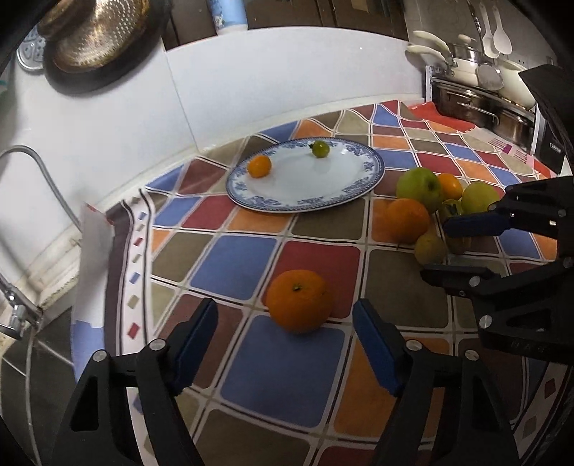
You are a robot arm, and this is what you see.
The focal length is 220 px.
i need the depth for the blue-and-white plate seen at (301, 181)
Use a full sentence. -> Along the camera's viewing axis, the blue-and-white plate seen at (301, 181) is 28.0 cm out.
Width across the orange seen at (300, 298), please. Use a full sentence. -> The breadth of the orange seen at (300, 298) is about 4.0 cm.
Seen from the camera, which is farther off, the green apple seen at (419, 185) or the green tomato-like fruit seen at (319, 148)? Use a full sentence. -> Of the green apple seen at (419, 185) and the green tomato-like fruit seen at (319, 148), the camera is farther from the green tomato-like fruit.
